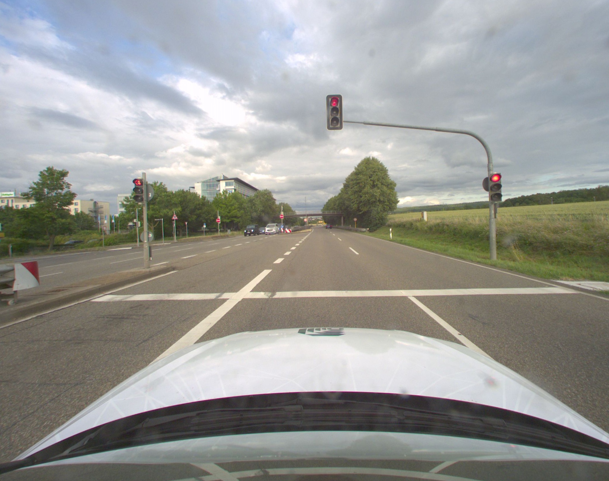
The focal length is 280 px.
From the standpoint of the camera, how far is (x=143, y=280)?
27.8 ft

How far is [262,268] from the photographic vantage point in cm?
983

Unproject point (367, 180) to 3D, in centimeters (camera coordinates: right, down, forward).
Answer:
(1105, -1041, 4780)

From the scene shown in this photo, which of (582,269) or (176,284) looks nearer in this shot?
(176,284)

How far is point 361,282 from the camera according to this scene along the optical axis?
7.33 metres

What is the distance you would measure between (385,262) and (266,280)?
506 cm

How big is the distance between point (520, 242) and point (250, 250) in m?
14.6

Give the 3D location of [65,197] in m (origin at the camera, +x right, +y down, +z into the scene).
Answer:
(-37.44, -6.75, 45.40)

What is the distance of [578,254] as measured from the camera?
33.6ft

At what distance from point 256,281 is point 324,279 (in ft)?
6.06

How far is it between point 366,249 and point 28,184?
5407cm

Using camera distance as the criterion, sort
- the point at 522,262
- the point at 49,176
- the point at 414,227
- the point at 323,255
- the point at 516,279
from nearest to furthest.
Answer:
the point at 516,279, the point at 522,262, the point at 323,255, the point at 414,227, the point at 49,176

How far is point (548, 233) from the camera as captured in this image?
1232 cm

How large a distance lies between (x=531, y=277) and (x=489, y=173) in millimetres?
5479

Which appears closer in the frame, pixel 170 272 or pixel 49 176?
pixel 170 272

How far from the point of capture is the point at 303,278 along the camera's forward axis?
25.5 feet

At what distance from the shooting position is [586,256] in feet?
32.3

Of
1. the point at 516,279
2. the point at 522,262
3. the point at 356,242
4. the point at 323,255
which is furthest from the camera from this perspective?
the point at 356,242

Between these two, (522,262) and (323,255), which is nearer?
(522,262)

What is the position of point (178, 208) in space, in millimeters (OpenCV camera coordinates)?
(-23512, -5998, 53229)

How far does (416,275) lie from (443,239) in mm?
15551

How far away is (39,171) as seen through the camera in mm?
44813

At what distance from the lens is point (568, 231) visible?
11403 millimetres
